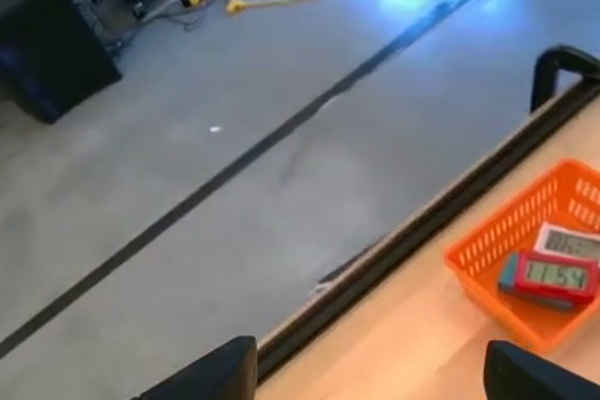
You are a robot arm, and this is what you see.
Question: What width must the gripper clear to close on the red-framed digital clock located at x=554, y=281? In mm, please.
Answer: 42 millimeters.

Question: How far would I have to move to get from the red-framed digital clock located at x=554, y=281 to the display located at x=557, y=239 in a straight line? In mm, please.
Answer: 53 millimeters.

